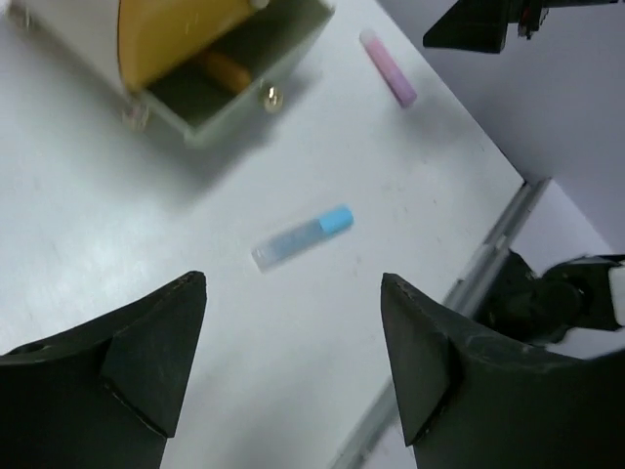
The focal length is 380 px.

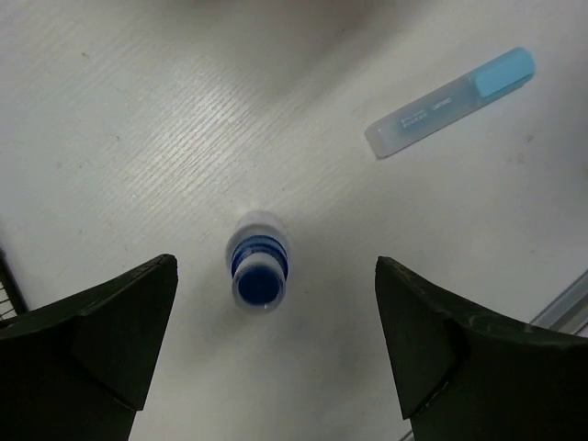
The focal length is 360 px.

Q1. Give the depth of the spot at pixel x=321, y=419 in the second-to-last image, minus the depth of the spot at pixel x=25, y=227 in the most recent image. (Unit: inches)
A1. 4.5 inches

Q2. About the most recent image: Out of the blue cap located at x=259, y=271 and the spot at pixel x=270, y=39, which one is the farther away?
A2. The spot at pixel x=270, y=39

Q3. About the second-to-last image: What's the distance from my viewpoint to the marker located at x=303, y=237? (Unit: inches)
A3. 14.9 inches

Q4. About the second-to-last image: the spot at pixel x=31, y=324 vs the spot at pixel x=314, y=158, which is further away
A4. The spot at pixel x=314, y=158

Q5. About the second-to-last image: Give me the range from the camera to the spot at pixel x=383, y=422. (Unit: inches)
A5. 14.5 inches

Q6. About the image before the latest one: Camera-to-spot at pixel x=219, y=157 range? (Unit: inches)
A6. 14.9 inches

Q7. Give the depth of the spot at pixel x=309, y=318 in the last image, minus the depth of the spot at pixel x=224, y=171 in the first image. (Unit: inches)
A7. -4.9 inches

